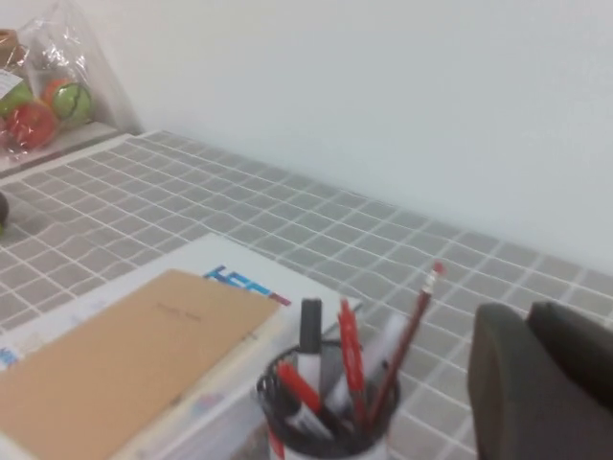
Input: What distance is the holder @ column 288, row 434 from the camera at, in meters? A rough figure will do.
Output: 0.36 m
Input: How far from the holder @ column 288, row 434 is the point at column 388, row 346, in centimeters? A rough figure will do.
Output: 9 cm
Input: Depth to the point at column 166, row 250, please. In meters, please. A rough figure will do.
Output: 0.74 m
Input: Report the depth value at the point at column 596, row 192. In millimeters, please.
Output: 617 mm
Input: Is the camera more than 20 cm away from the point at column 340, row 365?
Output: yes
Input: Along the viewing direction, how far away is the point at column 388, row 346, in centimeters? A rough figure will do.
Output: 40 cm
